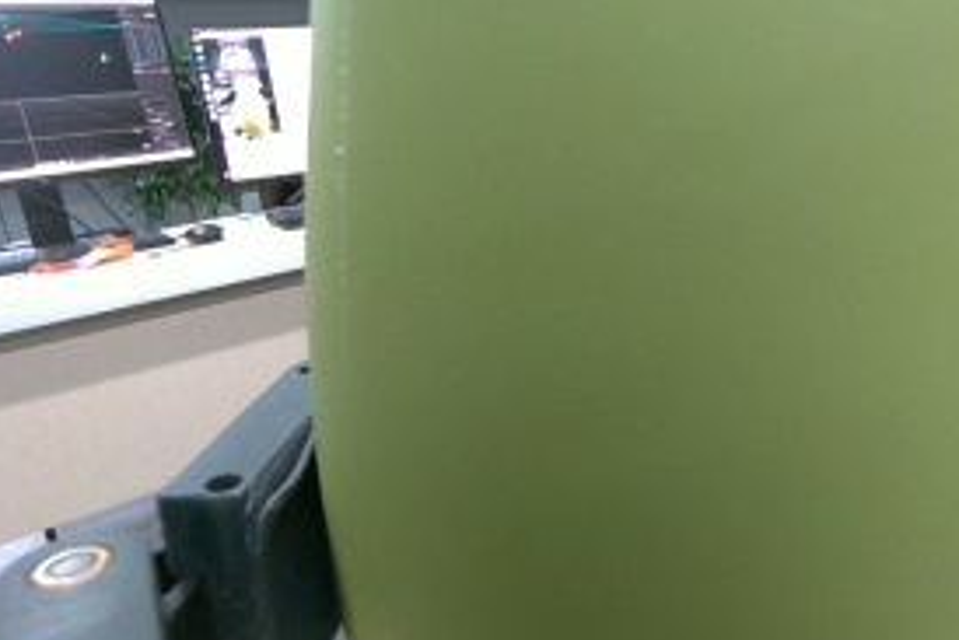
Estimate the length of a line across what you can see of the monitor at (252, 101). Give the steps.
Actual size ≈ 32.8 cm
Edges: (252, 29), (252, 180)
Apparent size = 180 − 29 = 151 px
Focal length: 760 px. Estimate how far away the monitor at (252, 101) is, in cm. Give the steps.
Depth = focal length × actual size ÷ apparent size = 760 × 32.8 ÷ 151 = 165.1 cm
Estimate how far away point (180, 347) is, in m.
1.38
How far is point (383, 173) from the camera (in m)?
0.06
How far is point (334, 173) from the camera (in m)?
0.06
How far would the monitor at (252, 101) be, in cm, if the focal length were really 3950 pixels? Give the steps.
Depth = focal length × actual size ÷ apparent size = 3950 × 32.8 ÷ 151 = 858.0 cm
